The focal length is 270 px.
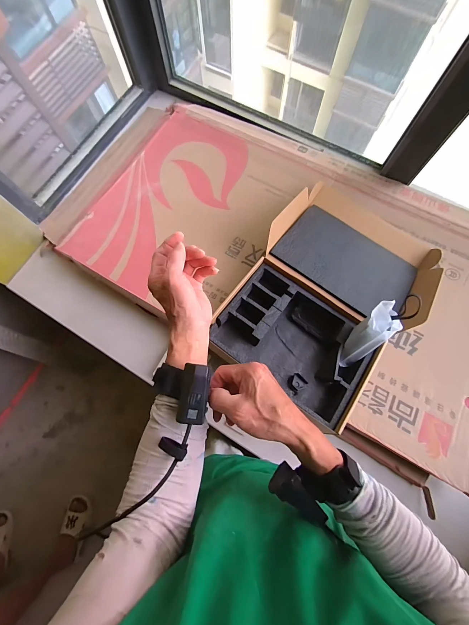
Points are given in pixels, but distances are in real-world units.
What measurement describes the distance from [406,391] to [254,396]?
1.875 ft

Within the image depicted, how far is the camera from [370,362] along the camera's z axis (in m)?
0.640

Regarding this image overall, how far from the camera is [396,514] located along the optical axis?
300mm

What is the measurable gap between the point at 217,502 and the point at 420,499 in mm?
604

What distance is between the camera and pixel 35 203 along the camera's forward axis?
2.893 feet

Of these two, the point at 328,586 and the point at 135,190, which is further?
the point at 135,190

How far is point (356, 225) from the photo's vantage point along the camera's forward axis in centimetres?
84.5

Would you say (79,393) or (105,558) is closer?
(105,558)

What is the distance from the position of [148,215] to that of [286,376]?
2.080 feet

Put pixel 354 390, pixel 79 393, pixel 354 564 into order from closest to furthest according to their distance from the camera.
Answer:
pixel 354 564 < pixel 354 390 < pixel 79 393

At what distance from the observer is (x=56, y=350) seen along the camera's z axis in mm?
1606

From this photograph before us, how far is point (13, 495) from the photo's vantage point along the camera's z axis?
1555 mm

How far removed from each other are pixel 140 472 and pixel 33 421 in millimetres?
1748

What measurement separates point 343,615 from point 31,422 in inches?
77.12

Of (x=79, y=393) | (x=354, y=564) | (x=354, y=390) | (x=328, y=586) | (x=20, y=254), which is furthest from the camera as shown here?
(x=79, y=393)

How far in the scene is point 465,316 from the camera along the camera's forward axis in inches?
29.61

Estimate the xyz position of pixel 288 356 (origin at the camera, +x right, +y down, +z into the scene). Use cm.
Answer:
(13.8, 11.3, 69.5)

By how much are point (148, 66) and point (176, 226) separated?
2.054 feet

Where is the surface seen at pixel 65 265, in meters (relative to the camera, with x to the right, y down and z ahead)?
(-0.564, -0.155, 0.886)

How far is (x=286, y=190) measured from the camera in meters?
0.852

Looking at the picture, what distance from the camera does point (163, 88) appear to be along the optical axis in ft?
3.355

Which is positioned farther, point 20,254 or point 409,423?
point 20,254

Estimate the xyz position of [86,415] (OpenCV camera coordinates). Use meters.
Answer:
(-0.868, 0.603, 1.551)
